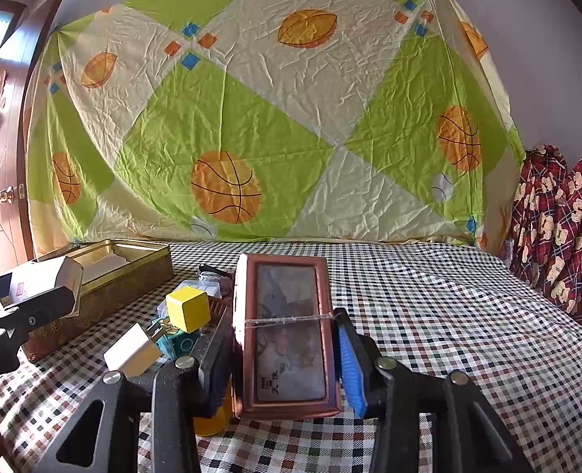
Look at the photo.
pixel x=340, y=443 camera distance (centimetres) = 11.5
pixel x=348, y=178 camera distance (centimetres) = 50.5
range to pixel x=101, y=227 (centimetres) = 55.1
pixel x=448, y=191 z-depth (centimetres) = 49.6
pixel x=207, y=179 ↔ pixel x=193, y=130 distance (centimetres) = 11.4
